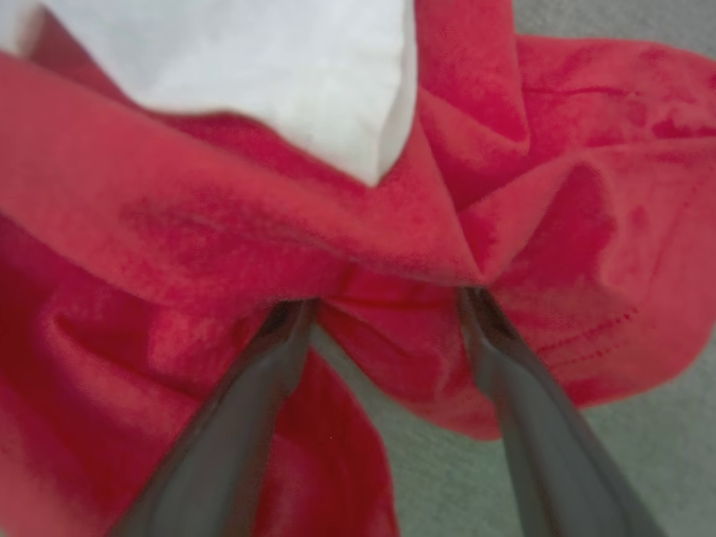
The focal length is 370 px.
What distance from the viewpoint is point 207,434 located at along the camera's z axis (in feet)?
0.208

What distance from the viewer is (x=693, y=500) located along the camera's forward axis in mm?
106

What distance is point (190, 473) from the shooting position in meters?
0.059

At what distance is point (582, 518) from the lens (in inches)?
2.00

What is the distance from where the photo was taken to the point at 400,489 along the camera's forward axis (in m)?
0.101

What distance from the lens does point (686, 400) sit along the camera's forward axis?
0.102m

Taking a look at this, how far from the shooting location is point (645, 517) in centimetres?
4.9

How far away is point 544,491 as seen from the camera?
5.7 centimetres

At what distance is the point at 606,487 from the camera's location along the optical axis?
53mm

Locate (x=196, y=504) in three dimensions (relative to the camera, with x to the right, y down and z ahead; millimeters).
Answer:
(-25, 36, 56)
